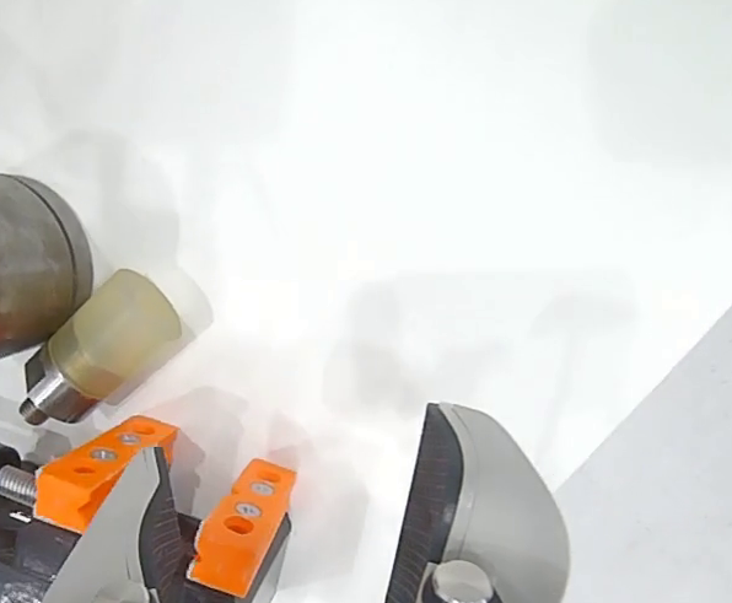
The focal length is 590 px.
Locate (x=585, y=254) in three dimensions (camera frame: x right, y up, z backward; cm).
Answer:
(5.6, 1.0, -16.2)

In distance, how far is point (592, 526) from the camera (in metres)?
0.763

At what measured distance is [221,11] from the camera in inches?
6.41

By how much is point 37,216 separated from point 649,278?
160mm

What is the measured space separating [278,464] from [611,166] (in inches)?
4.83

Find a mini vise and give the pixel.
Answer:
[89, 556]

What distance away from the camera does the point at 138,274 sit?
0.547 ft

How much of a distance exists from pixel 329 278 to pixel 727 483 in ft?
2.534

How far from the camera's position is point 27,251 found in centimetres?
15.0

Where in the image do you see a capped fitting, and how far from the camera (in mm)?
(109, 338), 161 mm

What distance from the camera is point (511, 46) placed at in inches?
6.14

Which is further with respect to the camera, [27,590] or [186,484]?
[186,484]

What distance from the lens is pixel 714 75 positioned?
0.152m

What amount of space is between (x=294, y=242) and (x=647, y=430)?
0.707 meters

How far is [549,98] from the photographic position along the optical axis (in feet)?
0.514

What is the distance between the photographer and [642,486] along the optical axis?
0.756 m

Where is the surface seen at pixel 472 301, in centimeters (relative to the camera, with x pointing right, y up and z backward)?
(2.9, -0.2, -16.8)
